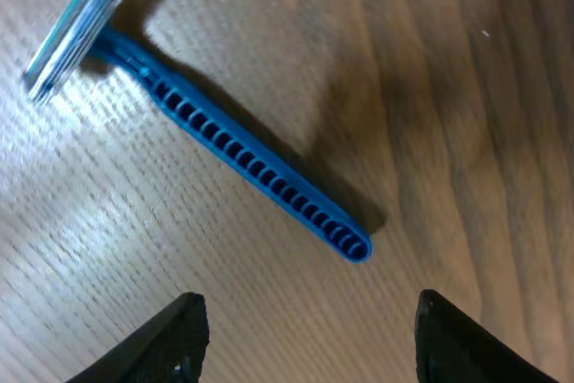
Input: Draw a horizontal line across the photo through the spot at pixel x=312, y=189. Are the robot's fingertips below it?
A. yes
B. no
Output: A
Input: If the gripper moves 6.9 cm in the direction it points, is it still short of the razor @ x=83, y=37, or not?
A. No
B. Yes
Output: A
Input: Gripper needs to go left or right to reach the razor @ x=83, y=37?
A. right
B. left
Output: B
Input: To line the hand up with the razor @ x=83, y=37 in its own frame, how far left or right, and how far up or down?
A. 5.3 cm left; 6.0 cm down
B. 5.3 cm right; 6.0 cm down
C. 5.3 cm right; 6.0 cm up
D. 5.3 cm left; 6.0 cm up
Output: D
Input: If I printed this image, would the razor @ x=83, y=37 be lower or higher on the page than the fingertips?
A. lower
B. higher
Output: B
